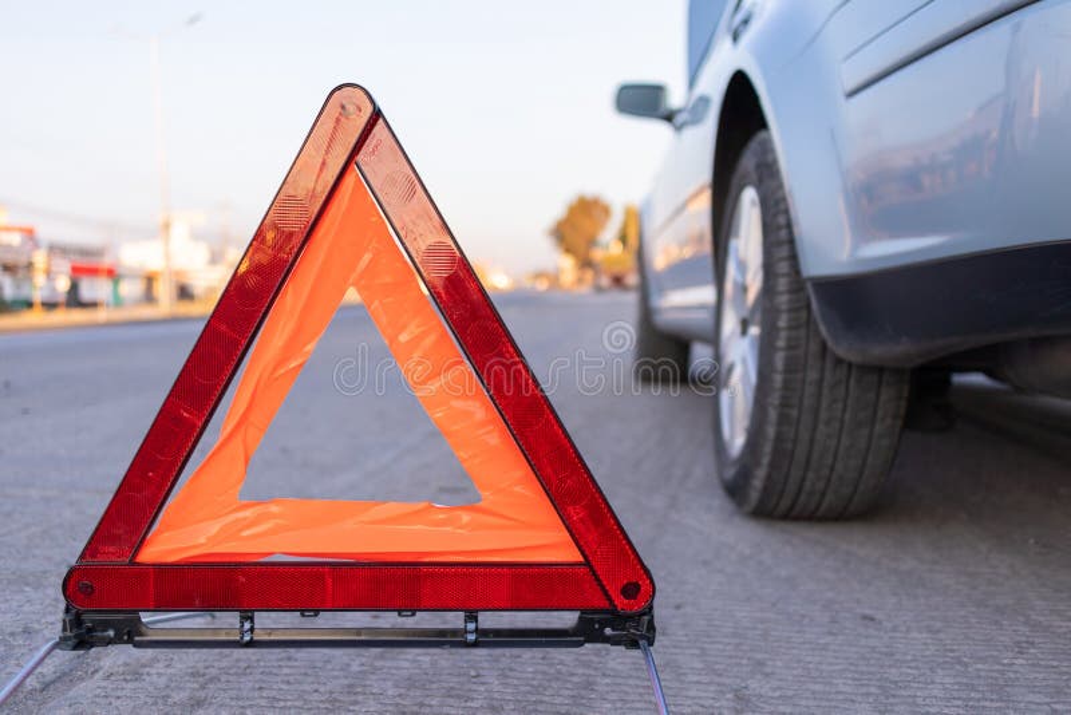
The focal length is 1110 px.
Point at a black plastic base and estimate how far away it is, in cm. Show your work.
Pixel: (348, 636)
Opposite edges: (63, 632), (653, 632)
Size in pixels = 653 − 63 = 590 px
Real size ≈ 46.5 cm
Distance = focal length × real size ÷ size in pixels = 1110 × 46.5 ÷ 590 = 87.5 cm
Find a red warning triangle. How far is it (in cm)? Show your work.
Pixel: (445, 371)
Opposite edges: (328, 98), (413, 608)
Size in pixels = √((413 − 328)² + (608 − 98)²) = 517 px
Real size ≈ 41.1 cm
Distance = focal length × real size ÷ size in pixels = 1110 × 41.1 ÷ 517 = 88.2 cm
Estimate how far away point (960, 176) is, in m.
0.93
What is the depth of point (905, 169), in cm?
100.1
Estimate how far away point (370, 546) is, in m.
0.90
